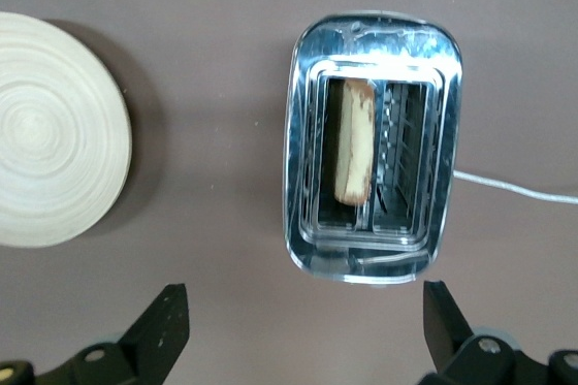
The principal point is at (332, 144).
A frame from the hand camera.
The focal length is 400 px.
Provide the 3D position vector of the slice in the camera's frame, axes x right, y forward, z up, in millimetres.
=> (17, 347, -21)
